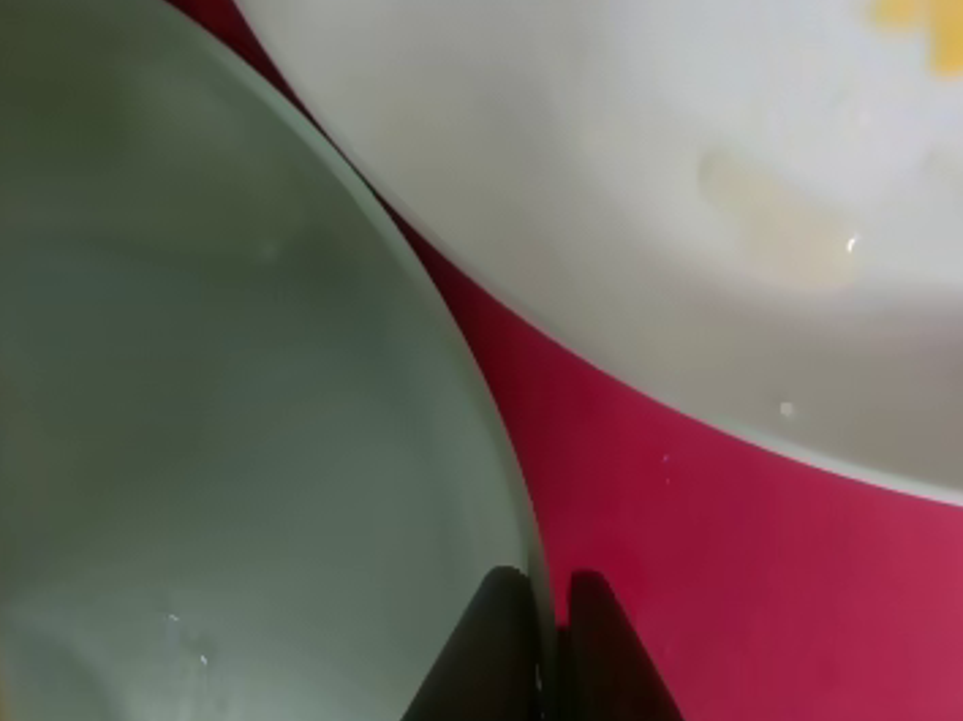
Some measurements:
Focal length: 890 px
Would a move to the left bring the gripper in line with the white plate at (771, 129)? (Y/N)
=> N
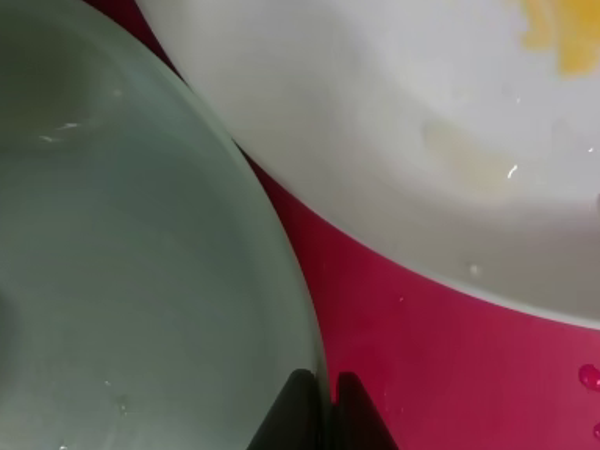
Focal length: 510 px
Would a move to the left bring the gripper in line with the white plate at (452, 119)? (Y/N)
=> N
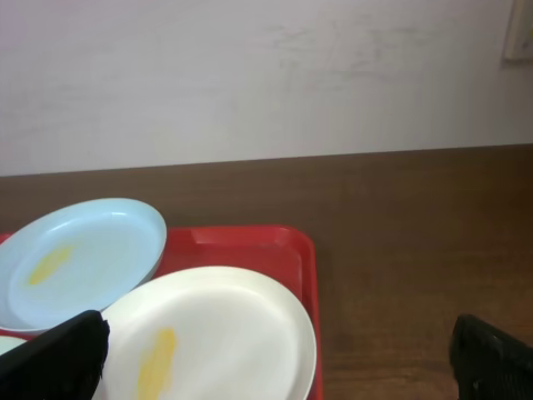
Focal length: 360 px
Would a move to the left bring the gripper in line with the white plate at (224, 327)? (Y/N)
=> Y
